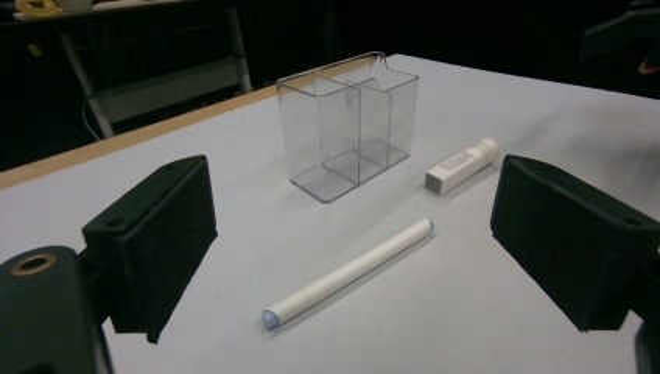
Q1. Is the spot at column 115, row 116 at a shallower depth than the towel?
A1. I don't see any towel in this image.

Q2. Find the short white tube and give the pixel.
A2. column 463, row 164

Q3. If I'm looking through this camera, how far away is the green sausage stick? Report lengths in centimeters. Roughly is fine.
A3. I can't see the green sausage stick here.

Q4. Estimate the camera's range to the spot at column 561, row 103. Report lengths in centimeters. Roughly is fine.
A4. The spot at column 561, row 103 sits about 46 cm away.

